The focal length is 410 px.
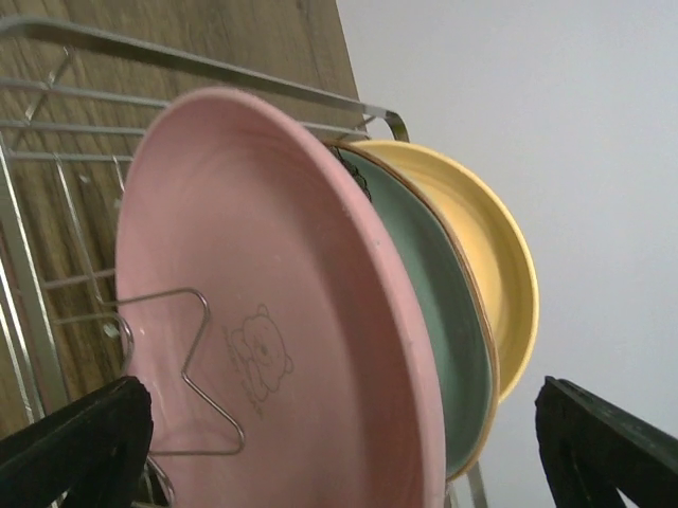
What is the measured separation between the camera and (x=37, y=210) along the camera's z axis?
21.6 centimetres

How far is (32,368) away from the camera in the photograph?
20.4cm

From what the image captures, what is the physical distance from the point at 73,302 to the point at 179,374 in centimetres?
7.9

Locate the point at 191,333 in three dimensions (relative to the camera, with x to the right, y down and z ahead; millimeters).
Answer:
(-68, 37, 191)

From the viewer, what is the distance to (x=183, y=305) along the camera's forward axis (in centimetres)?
19.2

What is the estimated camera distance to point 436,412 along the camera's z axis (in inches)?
3.97

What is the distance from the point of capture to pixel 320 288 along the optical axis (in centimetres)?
13.9

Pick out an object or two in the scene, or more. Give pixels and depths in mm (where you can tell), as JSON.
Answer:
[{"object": "wire tine", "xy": [214, 404]}, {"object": "mint plate", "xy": [434, 296], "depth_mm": 188}, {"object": "yellow plate", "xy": [498, 265], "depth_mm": 248}, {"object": "pink plate", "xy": [275, 318], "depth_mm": 156}]

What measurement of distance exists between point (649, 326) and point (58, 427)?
1.708 feet

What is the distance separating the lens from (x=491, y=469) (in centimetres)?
56.3

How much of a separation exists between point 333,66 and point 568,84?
26.1cm

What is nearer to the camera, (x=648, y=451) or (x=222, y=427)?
(x=648, y=451)

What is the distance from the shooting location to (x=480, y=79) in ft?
1.523

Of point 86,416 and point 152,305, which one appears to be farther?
point 152,305

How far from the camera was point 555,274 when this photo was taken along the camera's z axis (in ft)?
1.529

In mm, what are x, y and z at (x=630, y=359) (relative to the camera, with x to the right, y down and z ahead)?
(319, 114, 443)

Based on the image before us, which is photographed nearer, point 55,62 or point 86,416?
point 86,416

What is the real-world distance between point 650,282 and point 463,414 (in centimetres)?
35.1
